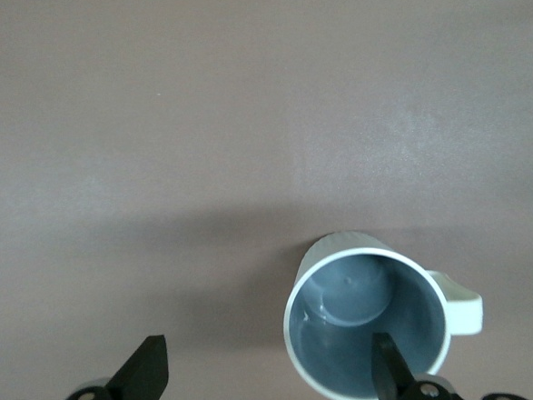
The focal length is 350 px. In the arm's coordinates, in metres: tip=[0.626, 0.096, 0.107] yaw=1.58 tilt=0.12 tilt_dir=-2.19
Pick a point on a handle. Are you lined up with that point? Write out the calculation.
Handle: at (463, 302)
Where the gripper would land: (290, 284)
Error right in the picture ≈ 0.096 m
Error up in the picture ≈ 0.012 m (as if seen from straight overhead; perspective puts the point's pixel below the landing spot)
Picture right, in the arm's axes = (cos(yaw), sin(yaw)) = (cos(1.58), sin(1.58)) = (-0.009, 1.000)
Picture up, in the arm's axes = (-sin(yaw), cos(yaw)) = (-1.000, -0.009)
Move = error right × picture right + error up × picture up = 0.096 × (-0.009, 1.000) + 0.012 × (-1.000, -0.009) = (-0.013, 0.096) m
Target = tip + move = (0.626, 0.096) + (-0.013, 0.096) = (0.613, 0.192) m
Length of the move = √((-0.013)² + 0.096²) = 0.097 m
Lined up (within 0.02 m)? 0.097 ≥ 0.02, so no
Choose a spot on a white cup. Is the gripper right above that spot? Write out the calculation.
White cup: at (358, 289)
Where the gripper would land: (290, 284)
Error right in the picture ≈ 0.051 m
Error up in the picture ≈ -0.002 m
Picture right, in the arm's axes = (cos(yaw), sin(yaw)) = (cos(1.58), sin(1.58)) = (-0.009, 1.000)
Picture up, in the arm's axes = (-sin(yaw), cos(yaw)) = (-1.000, -0.009)
Move = error right × picture right + error up × picture up = 0.051 × (-0.009, 1.000) + (-0.002) × (-1.000, -0.009) = (0.002, 0.051) m
Target = tip + move = (0.626, 0.096) + (0.002, 0.051) = (0.628, 0.147) m
Length of the move = √(0.002² + 0.051²) = 0.051 m
Lined up (within 0.02 m)? 0.051 ≥ 0.02, so no
